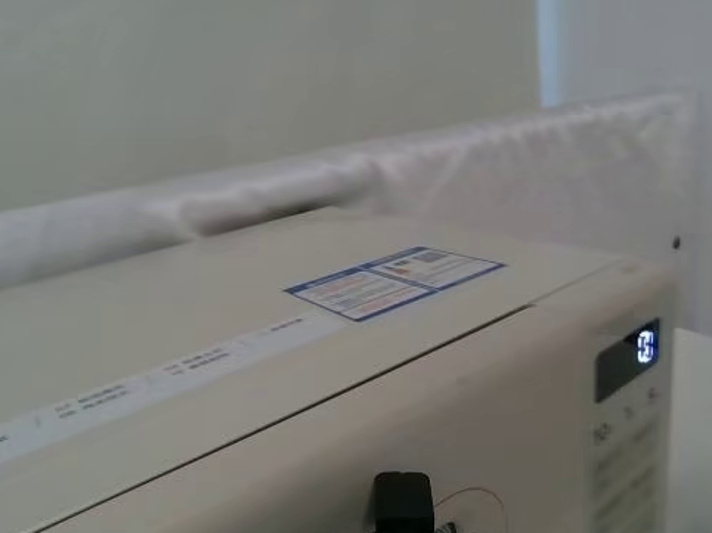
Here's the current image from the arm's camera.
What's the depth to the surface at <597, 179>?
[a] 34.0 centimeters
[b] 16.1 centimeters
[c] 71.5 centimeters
[c]
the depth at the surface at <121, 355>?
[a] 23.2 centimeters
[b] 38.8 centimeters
[a]
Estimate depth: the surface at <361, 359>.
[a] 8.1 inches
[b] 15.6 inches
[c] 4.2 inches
[a]
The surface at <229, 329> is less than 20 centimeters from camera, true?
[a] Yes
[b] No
[b]
